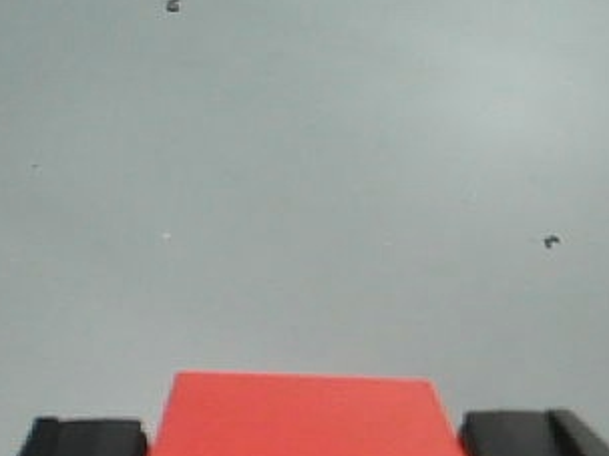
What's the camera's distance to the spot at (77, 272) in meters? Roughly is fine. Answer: 1.3 m
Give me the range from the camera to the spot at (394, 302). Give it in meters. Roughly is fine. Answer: 1.3 m
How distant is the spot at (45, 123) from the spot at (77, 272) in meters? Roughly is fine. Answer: 0.3 m
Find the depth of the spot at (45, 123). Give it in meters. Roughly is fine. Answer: 1.5 m
